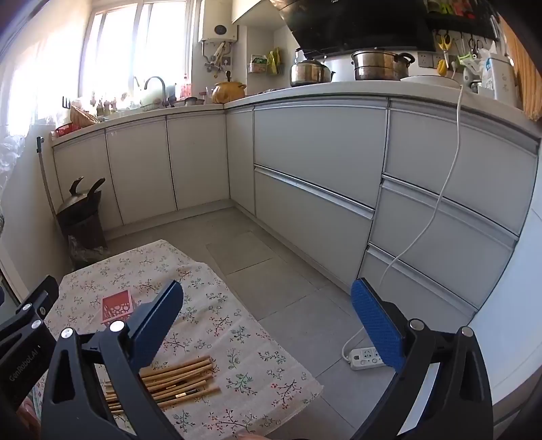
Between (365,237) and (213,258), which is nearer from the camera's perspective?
(365,237)

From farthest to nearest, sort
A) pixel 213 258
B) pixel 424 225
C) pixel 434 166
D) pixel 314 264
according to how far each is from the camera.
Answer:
pixel 213 258
pixel 314 264
pixel 424 225
pixel 434 166

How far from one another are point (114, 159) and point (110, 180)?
0.434 ft

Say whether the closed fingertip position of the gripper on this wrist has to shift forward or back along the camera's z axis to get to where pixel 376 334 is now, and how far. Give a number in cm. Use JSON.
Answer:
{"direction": "back", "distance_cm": 5.2}

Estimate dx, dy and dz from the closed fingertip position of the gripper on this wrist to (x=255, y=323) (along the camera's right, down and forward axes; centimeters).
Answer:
(-2.7, 17.6, 27.9)

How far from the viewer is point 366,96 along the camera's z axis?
0.46 m

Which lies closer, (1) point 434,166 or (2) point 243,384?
(2) point 243,384

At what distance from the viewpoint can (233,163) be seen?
1324 millimetres

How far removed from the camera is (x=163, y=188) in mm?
1228

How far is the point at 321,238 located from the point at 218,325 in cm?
53.4

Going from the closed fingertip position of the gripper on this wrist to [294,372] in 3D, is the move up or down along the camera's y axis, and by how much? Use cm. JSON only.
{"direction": "down", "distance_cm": 22.7}

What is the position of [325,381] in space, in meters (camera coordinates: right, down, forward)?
(0.172, 0.469, 0.472)

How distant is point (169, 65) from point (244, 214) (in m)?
1.50

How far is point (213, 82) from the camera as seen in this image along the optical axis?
1.53 m

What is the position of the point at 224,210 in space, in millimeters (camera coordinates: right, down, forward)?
(-324, -97, 1536)

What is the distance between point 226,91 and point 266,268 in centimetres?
109.7

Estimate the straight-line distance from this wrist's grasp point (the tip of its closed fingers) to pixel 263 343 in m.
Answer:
0.30

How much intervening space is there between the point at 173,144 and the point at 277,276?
0.99 metres

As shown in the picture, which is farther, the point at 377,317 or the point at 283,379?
the point at 283,379

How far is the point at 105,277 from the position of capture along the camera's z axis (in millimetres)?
479

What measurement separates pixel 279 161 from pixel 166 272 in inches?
25.68

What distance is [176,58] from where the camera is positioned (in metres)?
1.27

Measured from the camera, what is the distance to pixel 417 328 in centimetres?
6.1

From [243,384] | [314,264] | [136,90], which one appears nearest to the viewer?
[243,384]

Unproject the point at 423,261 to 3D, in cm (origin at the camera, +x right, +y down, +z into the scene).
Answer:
(41.7, 10.0, 43.6)

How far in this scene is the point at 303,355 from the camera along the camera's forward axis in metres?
0.56

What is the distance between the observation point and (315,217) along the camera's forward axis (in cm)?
79.7
